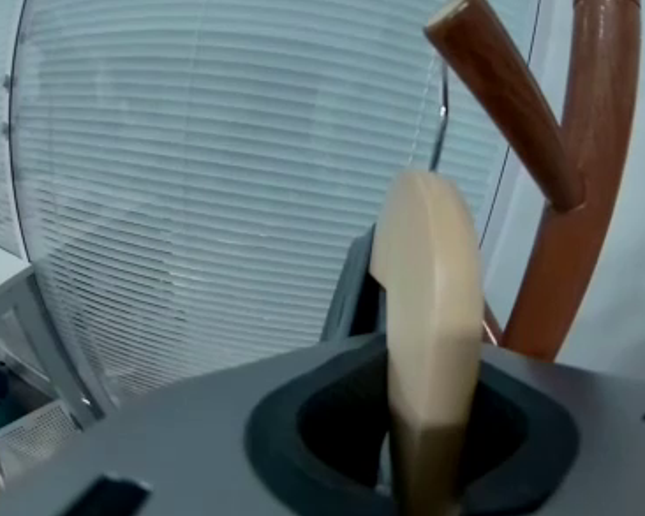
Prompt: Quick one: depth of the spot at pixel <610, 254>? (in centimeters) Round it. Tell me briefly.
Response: Approximately 33 cm.

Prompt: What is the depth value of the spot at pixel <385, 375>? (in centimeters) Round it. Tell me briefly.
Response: The depth is 9 cm.

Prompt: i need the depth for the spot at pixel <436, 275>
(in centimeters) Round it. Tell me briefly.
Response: Approximately 6 cm.

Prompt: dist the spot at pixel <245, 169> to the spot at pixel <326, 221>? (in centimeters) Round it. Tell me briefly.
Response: ~17 cm

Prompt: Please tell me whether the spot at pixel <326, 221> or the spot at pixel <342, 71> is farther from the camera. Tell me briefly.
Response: The spot at pixel <326, 221> is more distant.

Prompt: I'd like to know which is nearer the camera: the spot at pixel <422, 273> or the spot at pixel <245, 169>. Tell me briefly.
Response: The spot at pixel <422, 273> is closer to the camera.

